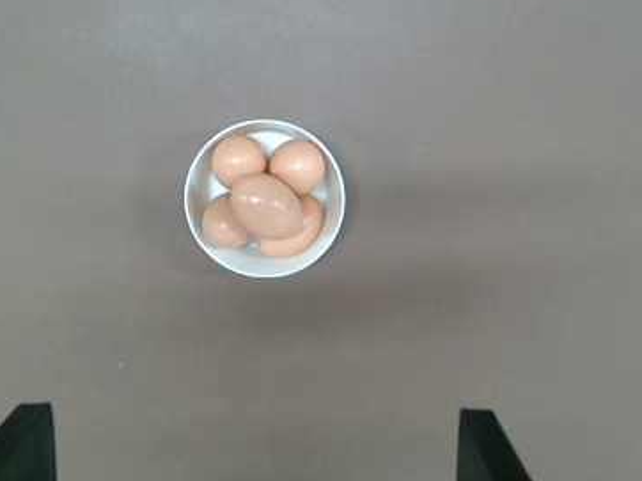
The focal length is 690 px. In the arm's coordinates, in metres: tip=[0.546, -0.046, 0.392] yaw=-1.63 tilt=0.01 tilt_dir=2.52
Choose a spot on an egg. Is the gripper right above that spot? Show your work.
Egg: at (265, 205)
Spot straight below the gripper: (289, 202)
Gap right in the image: about -0.017 m
Gap up in the image: about -0.001 m
Image right, in the arm's axes = (cos(yaw), sin(yaw)) = (cos(-1.63), sin(-1.63)) = (-0.059, -0.998)
Image up, in the arm's axes = (-sin(yaw), cos(yaw)) = (0.998, -0.059)
Move = gap right * image right + gap up * image up = -0.017 * (-0.059, -0.998) + (-0.001) * (0.998, -0.059) = (0.000, 0.017) m
Goal = tip + move = (0.546, -0.046) + (0.000, 0.017) = (0.546, -0.029) m
Distance to move = sqrt(0.000^2 + 0.017^2) = 0.017 m
Lined up (within 0.02 m)? 0.017 < 0.02, so yes
